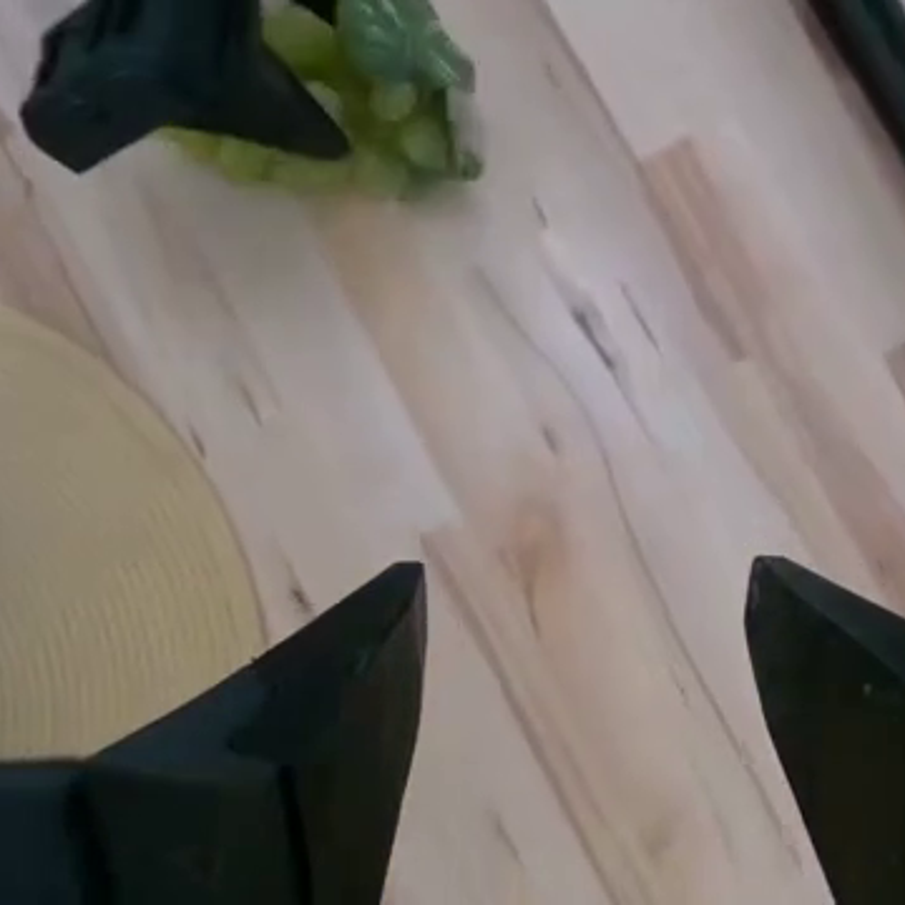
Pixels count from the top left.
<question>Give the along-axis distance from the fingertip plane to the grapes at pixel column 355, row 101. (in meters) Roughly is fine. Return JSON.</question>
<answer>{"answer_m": 0.25}</answer>
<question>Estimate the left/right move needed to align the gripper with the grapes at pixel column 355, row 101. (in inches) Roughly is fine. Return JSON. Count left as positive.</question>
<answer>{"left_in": 3}</answer>
